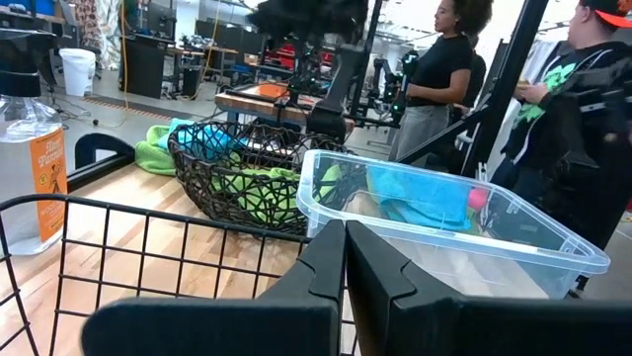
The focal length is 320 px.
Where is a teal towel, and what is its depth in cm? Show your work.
Position in the image: (422, 201)
Edges: (370, 190), (466, 206)
Size in the image = sqrt((466 - 370)**2 + (206 - 190)**2) = 97 px
Real size ~ 13.0 cm
Depth = focal length * real size / size in the image = 320 * 13.0 / 97 = 42.9 cm
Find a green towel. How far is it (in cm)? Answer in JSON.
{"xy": [154, 159], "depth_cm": 61.2}
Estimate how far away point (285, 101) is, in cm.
191.8
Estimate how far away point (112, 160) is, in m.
0.58
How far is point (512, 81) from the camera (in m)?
0.68
